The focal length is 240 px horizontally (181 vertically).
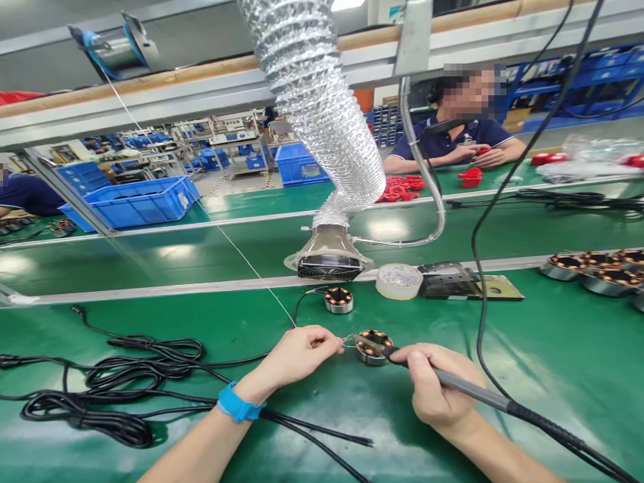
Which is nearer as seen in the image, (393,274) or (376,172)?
(376,172)

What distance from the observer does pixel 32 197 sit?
1067 millimetres

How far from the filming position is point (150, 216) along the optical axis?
3.204 ft

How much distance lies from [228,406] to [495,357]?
37.2cm

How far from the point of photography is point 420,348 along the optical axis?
0.261 m

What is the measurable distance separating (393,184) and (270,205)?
20.68 inches

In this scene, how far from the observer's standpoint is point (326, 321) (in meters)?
0.464

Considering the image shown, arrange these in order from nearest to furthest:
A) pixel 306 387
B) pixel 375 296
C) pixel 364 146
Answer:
pixel 364 146, pixel 306 387, pixel 375 296

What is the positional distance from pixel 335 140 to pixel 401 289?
381 mm

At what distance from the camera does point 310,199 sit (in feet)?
3.597

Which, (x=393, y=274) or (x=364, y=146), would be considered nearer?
(x=364, y=146)

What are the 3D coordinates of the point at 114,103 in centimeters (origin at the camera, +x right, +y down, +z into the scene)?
(-27.4, -24.4, 27.3)

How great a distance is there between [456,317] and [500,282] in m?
0.147

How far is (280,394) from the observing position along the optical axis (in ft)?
1.149

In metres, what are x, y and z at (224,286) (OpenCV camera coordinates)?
(-0.255, 0.155, 0.584)

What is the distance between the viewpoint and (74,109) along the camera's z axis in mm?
271

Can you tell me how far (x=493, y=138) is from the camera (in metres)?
1.300

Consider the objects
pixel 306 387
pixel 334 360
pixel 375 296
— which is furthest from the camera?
pixel 375 296

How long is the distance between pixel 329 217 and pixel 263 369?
1.243 feet

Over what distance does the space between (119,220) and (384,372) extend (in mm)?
1204

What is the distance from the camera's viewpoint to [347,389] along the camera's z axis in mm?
355

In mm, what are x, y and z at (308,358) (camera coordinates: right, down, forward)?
(-19, 201, 308)

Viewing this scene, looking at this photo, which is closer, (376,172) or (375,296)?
(376,172)
